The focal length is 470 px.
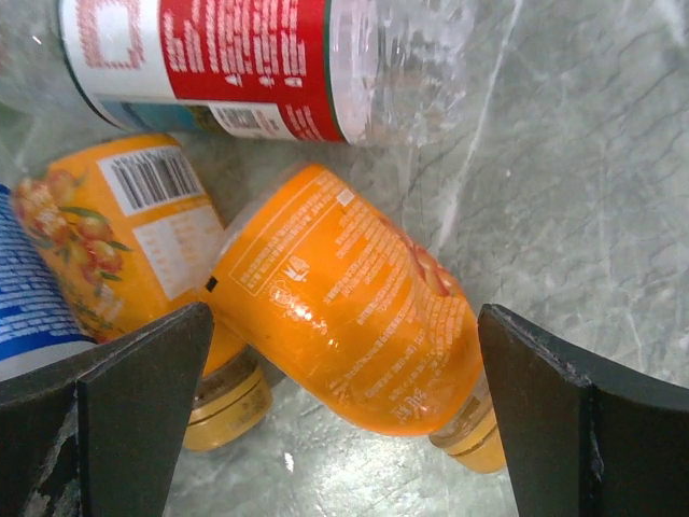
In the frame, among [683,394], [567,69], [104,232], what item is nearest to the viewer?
[683,394]

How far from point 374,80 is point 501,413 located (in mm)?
101

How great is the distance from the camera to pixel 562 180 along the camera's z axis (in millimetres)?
174

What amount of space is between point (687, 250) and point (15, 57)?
9.97 inches

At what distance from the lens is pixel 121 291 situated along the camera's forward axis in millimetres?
154

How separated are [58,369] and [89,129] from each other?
166mm

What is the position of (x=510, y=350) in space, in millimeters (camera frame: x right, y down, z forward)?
(42, 23, 116)

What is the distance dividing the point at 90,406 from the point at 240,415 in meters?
0.10

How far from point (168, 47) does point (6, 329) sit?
0.11 metres

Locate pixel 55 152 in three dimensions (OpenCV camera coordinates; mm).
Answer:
(-139, -51, 228)

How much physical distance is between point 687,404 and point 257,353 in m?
0.17

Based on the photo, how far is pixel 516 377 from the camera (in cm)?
11.3

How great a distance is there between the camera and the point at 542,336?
4.32 inches

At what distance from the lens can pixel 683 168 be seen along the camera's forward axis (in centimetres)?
16.4

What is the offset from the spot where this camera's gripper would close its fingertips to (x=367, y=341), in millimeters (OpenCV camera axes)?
(7, 6, -16)

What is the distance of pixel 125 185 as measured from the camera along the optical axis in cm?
15.3

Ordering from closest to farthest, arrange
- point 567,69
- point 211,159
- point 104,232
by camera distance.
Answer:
point 104,232 < point 567,69 < point 211,159

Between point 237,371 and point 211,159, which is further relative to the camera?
point 211,159

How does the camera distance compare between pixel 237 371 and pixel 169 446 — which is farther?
pixel 237 371

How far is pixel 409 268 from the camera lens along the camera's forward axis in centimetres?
14.5

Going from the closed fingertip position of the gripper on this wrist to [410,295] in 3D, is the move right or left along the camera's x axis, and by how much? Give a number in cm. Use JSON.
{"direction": "right", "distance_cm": 2.0}

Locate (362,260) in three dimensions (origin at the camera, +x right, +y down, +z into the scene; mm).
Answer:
(5, 0, 137)

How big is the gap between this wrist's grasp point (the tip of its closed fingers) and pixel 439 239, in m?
0.06

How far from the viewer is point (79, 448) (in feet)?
0.28

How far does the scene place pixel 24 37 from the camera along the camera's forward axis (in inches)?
6.38

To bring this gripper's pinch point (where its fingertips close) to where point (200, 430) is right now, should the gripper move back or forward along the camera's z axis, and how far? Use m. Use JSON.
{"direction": "forward", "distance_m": 0.025}

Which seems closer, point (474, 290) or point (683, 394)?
point (683, 394)
